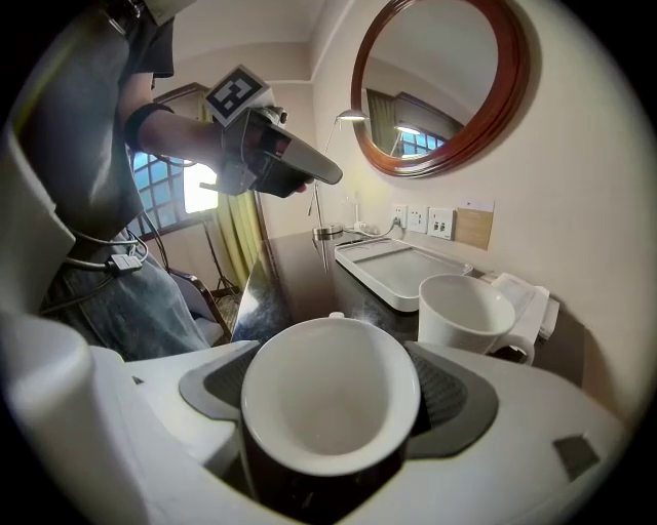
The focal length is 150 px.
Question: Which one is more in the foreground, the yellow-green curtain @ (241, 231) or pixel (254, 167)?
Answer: Pixel (254, 167)

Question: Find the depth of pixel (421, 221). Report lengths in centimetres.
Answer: 46.6 cm

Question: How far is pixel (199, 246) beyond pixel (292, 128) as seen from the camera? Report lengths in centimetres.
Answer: 27.3 cm

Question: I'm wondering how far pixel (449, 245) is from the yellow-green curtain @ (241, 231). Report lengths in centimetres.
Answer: 158.1 cm

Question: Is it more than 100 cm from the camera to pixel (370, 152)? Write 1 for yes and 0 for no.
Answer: 0

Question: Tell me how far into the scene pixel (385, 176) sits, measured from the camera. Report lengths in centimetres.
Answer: 58.3 cm

